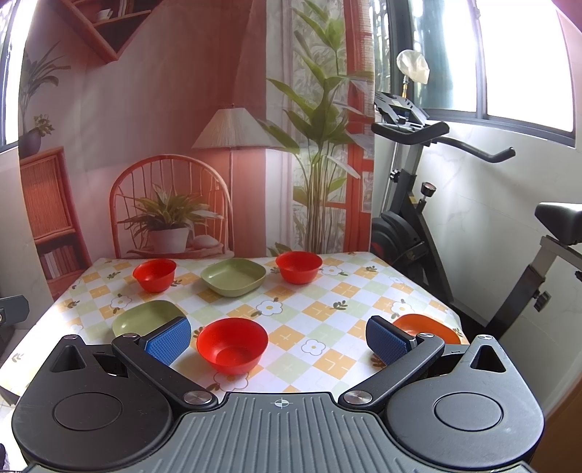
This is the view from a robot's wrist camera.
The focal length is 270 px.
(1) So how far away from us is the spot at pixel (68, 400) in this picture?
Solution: About 4.4 cm.
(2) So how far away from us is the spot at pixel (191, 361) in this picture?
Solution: About 43.0 cm.
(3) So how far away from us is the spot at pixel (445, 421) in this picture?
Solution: About 4.3 cm.
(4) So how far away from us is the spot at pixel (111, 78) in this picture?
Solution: About 56.4 cm.
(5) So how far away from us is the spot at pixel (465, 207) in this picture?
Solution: About 90.6 cm.
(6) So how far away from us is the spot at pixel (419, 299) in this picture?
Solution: About 60.0 cm.
